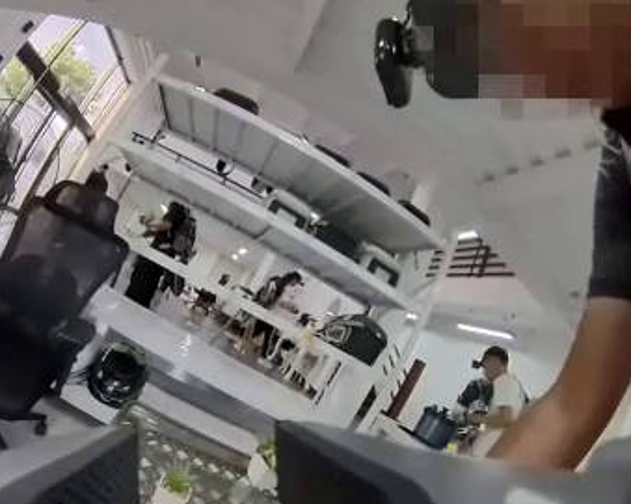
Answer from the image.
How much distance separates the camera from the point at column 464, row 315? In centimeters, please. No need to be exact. Roughly 524 centimeters.
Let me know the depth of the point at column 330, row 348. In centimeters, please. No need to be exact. 141 centimeters, roughly.
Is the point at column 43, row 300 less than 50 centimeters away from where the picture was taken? No
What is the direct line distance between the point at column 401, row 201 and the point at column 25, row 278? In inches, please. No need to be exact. Best guess: 84 inches.
